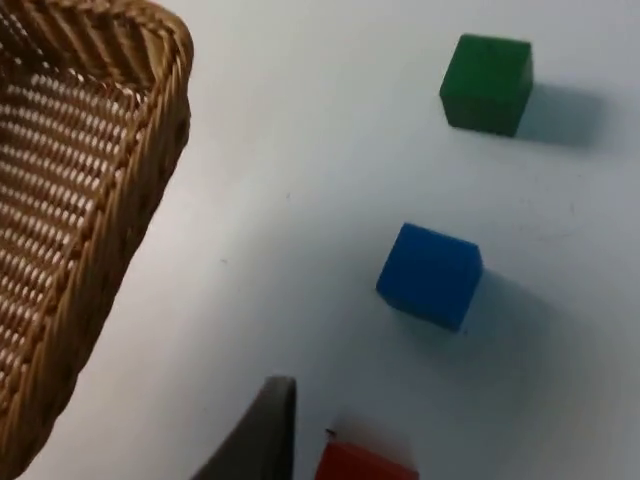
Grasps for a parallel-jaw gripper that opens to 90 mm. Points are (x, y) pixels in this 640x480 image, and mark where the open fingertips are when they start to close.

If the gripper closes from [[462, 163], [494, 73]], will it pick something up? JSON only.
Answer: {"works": false, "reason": "finger_hits_object"}

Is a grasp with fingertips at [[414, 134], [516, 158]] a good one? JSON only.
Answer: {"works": false, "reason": "misses"}

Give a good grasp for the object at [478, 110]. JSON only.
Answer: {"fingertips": [[436, 86], [544, 100]]}

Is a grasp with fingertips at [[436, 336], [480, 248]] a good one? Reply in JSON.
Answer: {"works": true}

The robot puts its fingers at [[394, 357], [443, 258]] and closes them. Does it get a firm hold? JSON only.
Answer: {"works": false, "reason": "finger_hits_object"}

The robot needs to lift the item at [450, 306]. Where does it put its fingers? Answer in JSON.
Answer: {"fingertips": [[373, 298], [493, 258]]}

